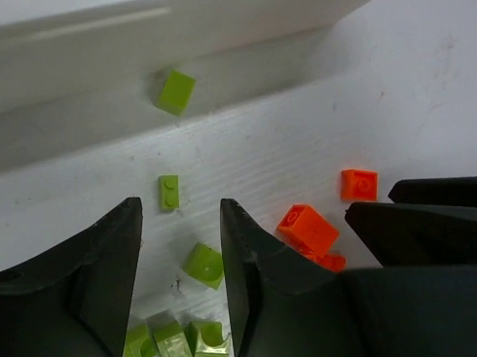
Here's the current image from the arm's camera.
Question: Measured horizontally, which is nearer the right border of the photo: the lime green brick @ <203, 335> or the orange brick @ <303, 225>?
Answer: the orange brick

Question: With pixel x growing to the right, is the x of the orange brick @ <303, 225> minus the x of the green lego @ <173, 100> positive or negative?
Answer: positive

